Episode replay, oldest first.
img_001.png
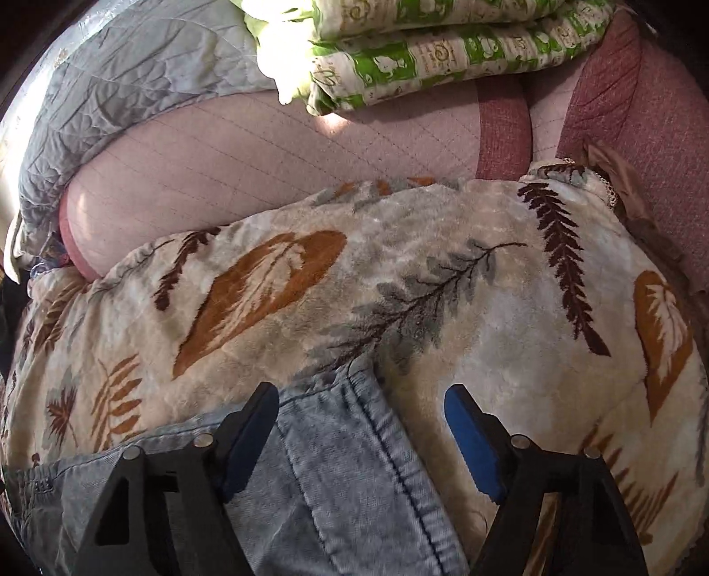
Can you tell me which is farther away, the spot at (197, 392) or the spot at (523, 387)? the spot at (197, 392)
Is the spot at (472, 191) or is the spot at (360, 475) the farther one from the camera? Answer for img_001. the spot at (472, 191)
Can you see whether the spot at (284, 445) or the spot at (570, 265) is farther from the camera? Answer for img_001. the spot at (570, 265)
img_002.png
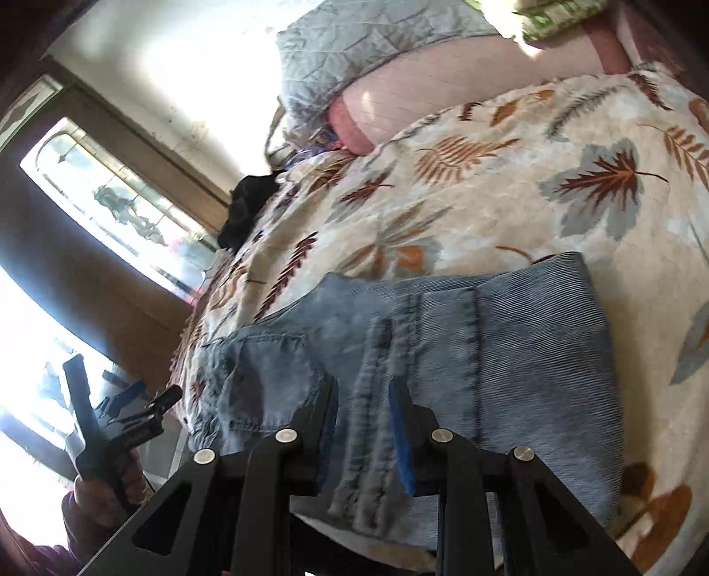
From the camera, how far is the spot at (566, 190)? roughly 18.3 centimeters
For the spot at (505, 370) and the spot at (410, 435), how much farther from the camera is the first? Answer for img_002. roughly 6.1 centimeters
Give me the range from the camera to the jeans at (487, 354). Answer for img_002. roughly 15.3 centimeters
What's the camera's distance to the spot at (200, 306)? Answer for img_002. roughly 73.4 centimeters
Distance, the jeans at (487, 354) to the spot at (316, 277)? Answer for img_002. roughly 28.2 centimeters
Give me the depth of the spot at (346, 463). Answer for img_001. roughly 13.1 centimeters
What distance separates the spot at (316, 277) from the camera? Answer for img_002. roughly 38.5 centimeters
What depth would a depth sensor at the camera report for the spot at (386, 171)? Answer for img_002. roughly 43.9 centimeters
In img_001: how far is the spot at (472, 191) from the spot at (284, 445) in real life roughly 29.3 centimeters
